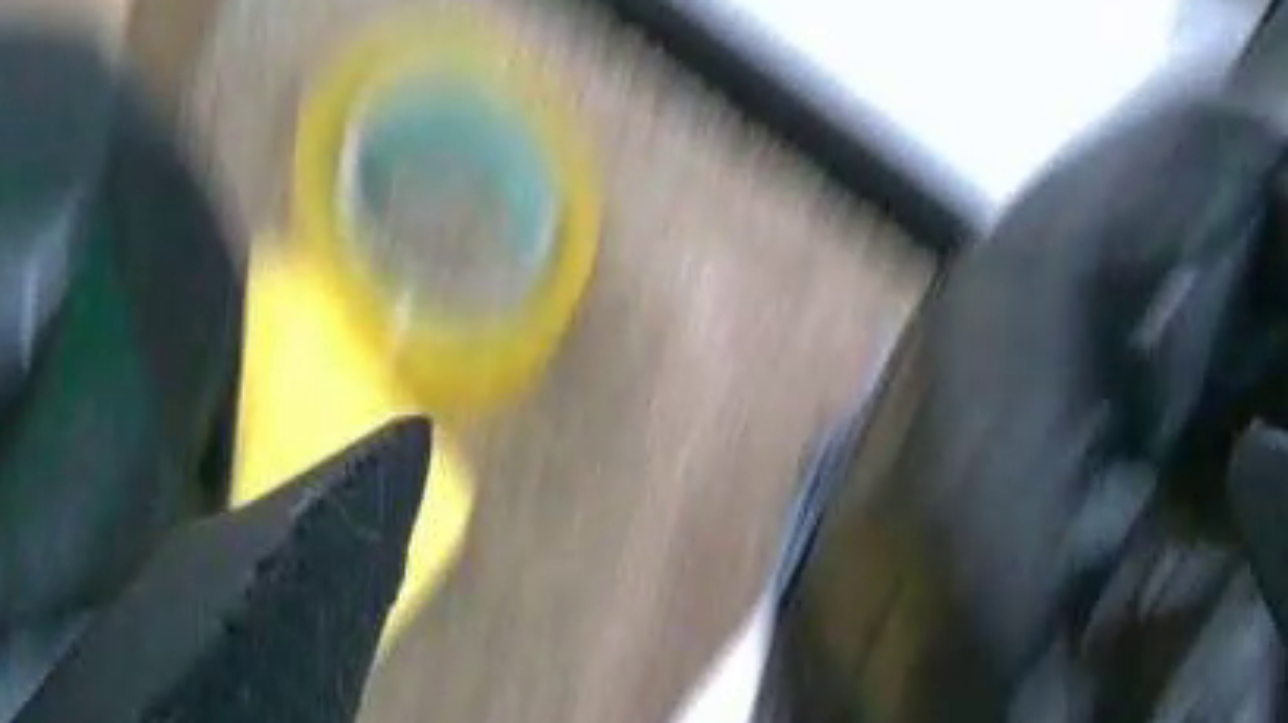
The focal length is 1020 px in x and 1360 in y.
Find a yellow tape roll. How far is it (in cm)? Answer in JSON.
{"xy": [466, 363], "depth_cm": 40.8}
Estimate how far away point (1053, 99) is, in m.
0.474
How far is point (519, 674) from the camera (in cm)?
41.9
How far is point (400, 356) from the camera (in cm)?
40.0
